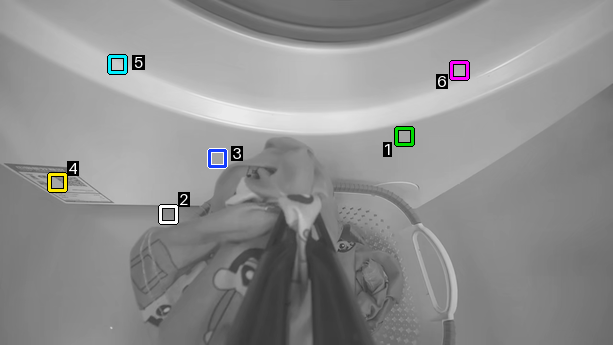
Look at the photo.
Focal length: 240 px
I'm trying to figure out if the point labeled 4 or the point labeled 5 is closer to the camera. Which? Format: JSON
{"result": "point labeled 5"}

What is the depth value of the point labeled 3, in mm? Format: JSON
{"result_mm": 260}

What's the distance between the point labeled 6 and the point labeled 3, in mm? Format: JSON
{"result_mm": 246}

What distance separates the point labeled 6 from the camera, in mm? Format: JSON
{"result_mm": 198}

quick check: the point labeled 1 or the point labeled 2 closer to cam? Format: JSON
{"result": "point labeled 1"}

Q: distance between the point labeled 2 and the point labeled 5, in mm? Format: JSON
{"result_mm": 261}

